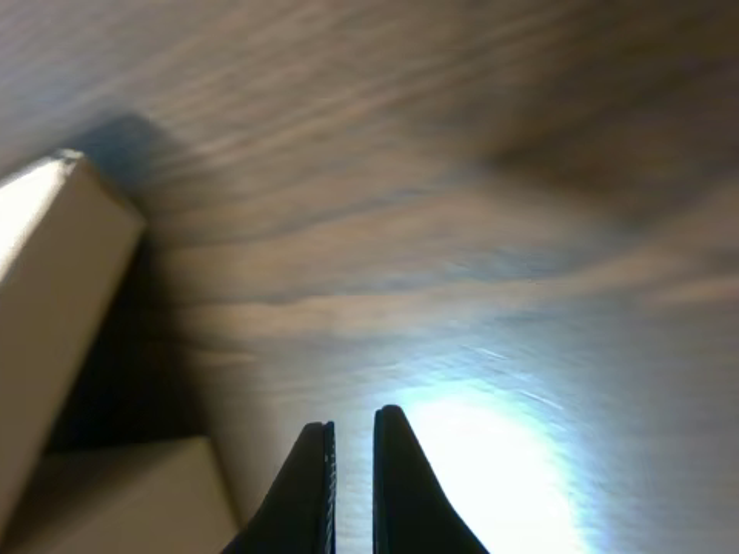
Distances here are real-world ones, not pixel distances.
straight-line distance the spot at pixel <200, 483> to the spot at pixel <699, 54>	22.6 centimetres
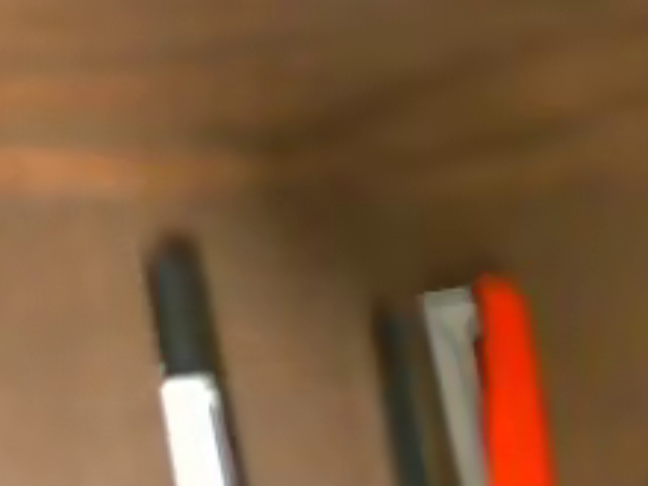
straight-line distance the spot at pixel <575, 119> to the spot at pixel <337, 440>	12.0 centimetres
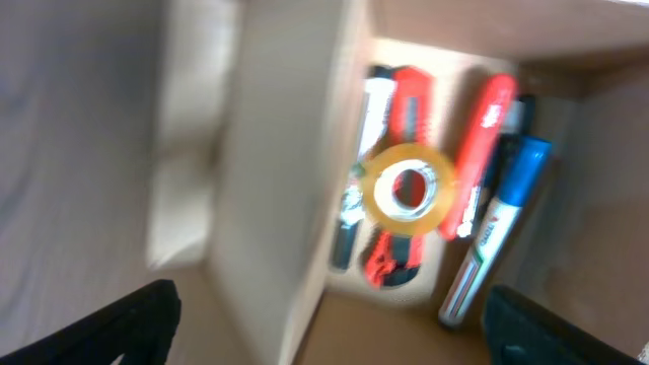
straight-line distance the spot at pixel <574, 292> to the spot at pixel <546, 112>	10.7 centimetres
